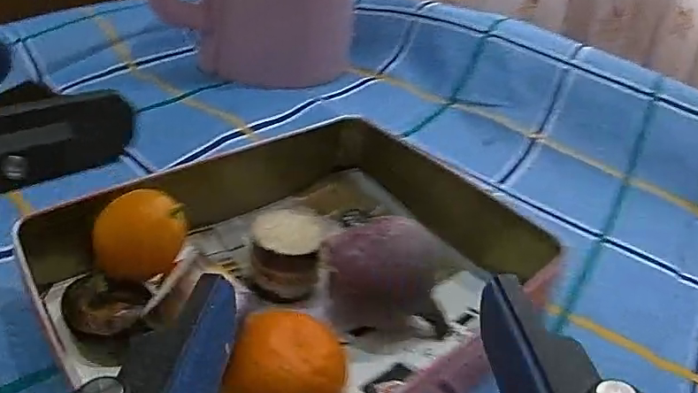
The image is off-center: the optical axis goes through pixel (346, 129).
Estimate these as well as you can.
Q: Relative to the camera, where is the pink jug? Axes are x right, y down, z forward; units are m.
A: -0.065, -0.102, 0.420
